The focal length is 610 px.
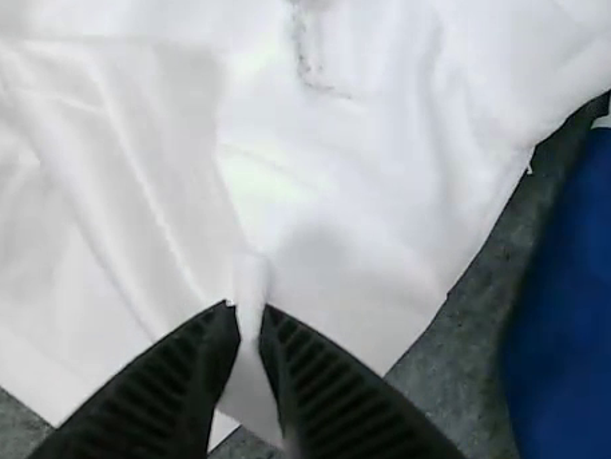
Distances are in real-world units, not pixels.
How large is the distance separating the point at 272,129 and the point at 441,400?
0.347 feet

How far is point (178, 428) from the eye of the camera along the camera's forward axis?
9.2cm

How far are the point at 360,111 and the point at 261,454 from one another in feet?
0.365

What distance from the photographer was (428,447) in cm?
8.9

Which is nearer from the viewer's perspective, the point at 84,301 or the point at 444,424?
the point at 84,301

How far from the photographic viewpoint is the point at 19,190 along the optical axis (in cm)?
15.8

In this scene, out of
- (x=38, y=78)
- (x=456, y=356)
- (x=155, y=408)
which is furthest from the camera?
(x=456, y=356)

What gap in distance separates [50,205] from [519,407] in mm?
142

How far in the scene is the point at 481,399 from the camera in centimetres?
20.2

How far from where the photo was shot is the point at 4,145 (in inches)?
6.10

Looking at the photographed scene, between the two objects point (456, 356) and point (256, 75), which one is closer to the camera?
point (256, 75)

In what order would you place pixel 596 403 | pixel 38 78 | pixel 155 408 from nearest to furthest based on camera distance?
pixel 155 408 → pixel 38 78 → pixel 596 403

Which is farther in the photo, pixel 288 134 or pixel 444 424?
pixel 444 424

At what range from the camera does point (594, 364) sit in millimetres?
172

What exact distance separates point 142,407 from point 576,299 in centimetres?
12.7

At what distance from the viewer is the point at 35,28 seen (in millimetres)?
151

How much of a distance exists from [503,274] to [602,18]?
3.05 inches

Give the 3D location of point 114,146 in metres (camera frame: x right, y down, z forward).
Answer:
(-0.048, -0.021, 0.152)

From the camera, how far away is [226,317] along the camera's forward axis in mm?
123

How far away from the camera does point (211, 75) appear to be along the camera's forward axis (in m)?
0.159

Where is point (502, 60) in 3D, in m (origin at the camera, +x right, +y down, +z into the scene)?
(0.051, -0.043, 0.159)

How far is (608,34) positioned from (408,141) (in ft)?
0.182

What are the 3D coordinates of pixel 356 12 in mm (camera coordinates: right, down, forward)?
(13, -56, 158)
